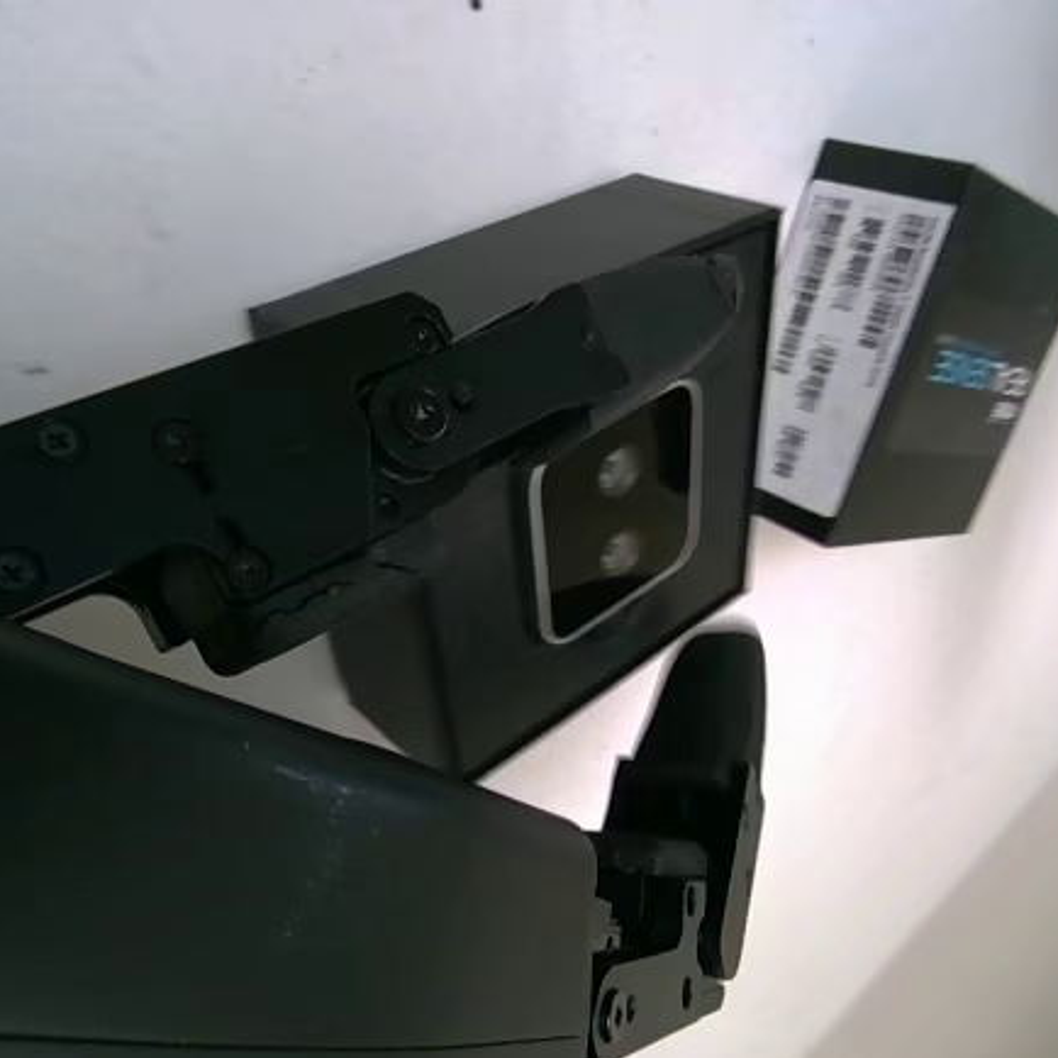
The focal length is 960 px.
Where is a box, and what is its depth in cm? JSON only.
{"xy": [927, 279], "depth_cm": 20.9}
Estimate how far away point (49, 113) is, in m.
0.115
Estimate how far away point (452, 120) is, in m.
0.152
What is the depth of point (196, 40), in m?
0.122
